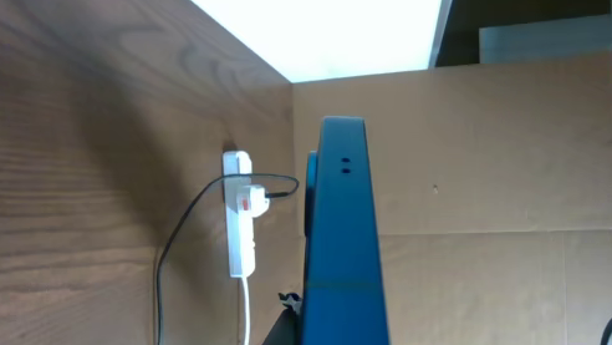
I want to know how far the surface at <266, 299> is from the camera. (Unit: mm) Answer: 808 millimeters
How far does the camera sit from the surface at <72, 326>? (Unit: mm) Answer: 354 millimeters
What's the distance to the surface at <413, 108> from the camera position? (Unit: mm) Answer: 970 millimeters
